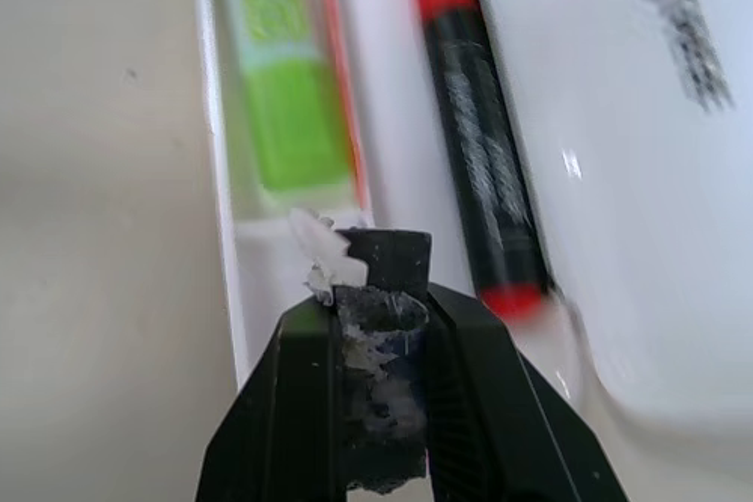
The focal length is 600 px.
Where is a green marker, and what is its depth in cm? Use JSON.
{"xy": [286, 76], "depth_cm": 18.5}
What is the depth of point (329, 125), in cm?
18.1
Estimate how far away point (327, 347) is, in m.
0.08
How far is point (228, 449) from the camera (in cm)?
6.6
